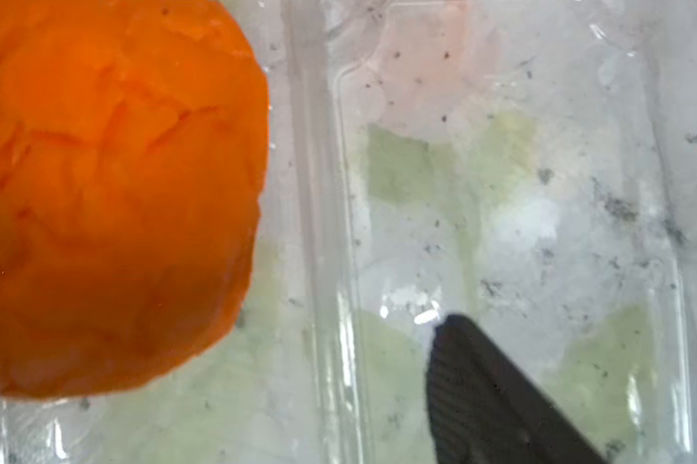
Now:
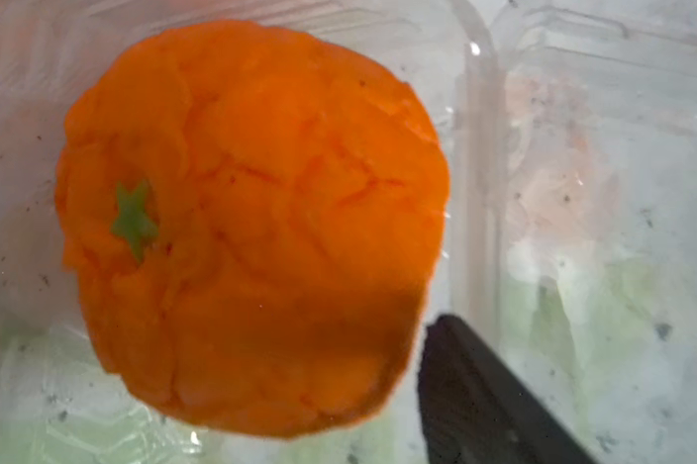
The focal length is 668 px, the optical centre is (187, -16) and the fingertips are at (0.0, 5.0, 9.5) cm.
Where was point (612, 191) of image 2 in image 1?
[491, 45]
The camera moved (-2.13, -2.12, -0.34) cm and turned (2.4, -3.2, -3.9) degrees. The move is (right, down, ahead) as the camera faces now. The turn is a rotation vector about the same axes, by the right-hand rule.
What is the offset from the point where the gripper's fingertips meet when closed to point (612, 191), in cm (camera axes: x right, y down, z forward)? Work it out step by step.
In image 1: (491, 45)
Lens distortion: small, but non-square pixels can throw off triangulation
Depth ≈ 16.6 cm
Right of the camera ≈ 10.6 cm
Down from the camera ≈ 4.8 cm
Offset = (right, down, depth) − fingertips = (10.6, 4.8, 16.6) − (0.0, 5.0, 9.5) = (10.6, -0.2, 7.1) cm
Between the fingers? no
